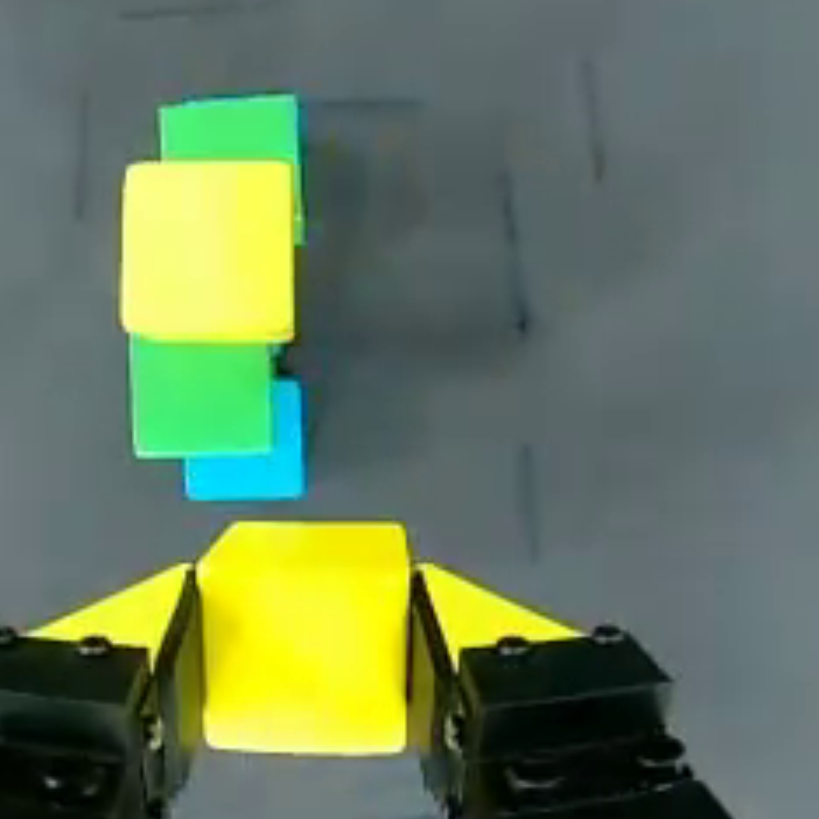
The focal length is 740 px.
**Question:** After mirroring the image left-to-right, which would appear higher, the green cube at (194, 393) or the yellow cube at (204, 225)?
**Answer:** the yellow cube

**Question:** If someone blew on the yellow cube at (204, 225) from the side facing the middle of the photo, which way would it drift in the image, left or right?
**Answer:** left

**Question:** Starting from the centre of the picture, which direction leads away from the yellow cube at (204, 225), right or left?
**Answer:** right

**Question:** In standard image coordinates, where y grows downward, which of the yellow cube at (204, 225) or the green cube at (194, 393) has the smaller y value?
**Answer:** the yellow cube

